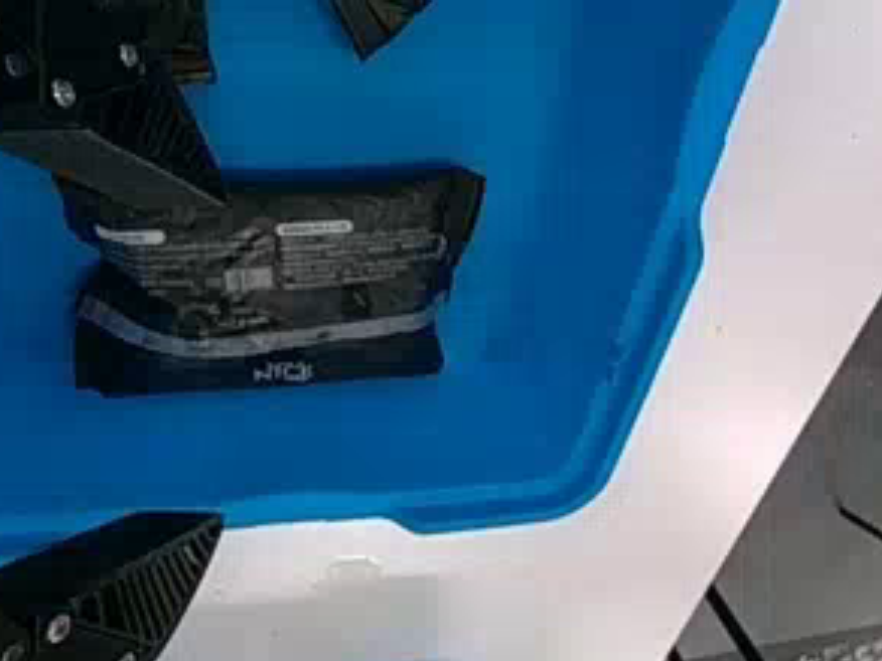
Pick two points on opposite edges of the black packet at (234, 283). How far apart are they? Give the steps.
Real size ≈ 12.6 cm
Opposite edges: (86, 288), (451, 277)
Apparent size = sqrt((451 - 86)^2 + (288 - 277)^2) = 365 px
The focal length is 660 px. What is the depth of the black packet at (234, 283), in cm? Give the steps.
Depth = focal length * real size / apparent size = 660 * 12.6 / 365 = 22.8 cm
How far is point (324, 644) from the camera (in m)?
0.399
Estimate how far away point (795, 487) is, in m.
1.827
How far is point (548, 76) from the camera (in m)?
0.229
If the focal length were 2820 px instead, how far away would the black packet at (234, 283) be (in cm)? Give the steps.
Depth = focal length * real size / apparent size = 2820 * 12.6 / 365 = 97.3 cm
